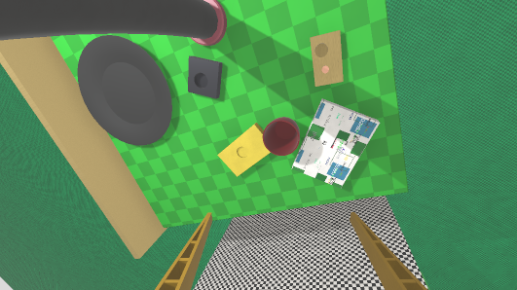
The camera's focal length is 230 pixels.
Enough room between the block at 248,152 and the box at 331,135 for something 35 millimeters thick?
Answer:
Yes
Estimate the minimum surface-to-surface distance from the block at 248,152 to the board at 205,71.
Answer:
About 101 millimeters
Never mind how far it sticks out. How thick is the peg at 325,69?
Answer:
About 14 millimeters
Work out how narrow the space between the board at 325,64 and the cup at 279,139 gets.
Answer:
About 81 millimeters
